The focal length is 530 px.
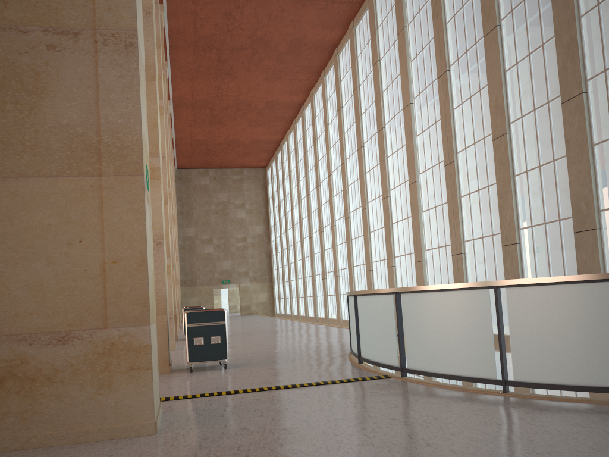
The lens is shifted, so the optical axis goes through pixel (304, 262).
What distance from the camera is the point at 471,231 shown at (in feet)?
62.7

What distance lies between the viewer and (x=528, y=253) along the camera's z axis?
16.1 m

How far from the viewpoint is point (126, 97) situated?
7.32 m

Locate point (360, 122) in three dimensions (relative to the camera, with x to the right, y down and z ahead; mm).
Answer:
(3148, -7963, 29794)

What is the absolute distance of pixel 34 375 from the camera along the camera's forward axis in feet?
22.3

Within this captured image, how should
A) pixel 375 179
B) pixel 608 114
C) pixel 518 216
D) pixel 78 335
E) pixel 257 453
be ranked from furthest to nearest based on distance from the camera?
pixel 375 179, pixel 518 216, pixel 608 114, pixel 78 335, pixel 257 453

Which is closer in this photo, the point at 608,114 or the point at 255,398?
the point at 255,398

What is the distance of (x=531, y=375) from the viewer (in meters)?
7.90

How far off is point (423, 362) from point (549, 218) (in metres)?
7.85

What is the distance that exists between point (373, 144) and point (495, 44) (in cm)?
1164

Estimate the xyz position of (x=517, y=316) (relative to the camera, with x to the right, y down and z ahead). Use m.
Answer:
(3.26, 0.82, 8.05)

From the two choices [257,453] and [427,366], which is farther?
[427,366]

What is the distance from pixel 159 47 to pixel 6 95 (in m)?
15.1

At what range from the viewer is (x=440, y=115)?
20652 millimetres

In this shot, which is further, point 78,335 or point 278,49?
point 278,49

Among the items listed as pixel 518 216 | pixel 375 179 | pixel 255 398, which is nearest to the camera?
pixel 255 398

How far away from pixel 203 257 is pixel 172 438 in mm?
54785

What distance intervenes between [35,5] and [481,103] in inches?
581

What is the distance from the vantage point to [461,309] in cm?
884

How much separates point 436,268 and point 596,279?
14.7 m

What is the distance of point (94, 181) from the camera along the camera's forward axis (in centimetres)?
717

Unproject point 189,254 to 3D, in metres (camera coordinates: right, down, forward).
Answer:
(-13.18, -0.99, 60.26)

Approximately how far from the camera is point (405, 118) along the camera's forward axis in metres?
23.9
